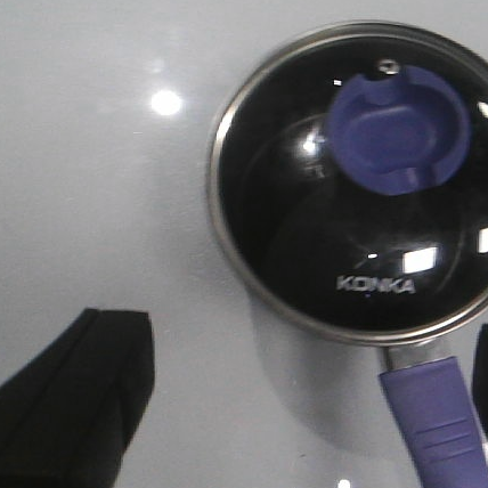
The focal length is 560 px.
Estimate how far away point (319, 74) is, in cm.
29.8
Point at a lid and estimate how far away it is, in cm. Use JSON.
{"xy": [377, 176], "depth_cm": 23.3}
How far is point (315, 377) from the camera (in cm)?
33.8
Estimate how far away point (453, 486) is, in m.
0.23
